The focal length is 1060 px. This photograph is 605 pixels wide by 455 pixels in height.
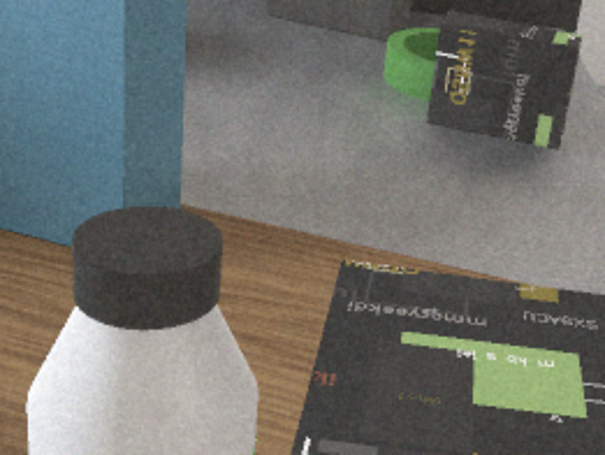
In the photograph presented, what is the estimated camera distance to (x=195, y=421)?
0.23 meters

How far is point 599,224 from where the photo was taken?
1.796 feet

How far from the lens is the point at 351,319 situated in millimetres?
412

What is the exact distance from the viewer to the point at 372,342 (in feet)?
1.31

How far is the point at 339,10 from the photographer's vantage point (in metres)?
0.80

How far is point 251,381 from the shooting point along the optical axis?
9.70 inches

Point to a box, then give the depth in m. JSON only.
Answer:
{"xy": [504, 80], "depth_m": 0.628}

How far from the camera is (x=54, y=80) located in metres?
0.45
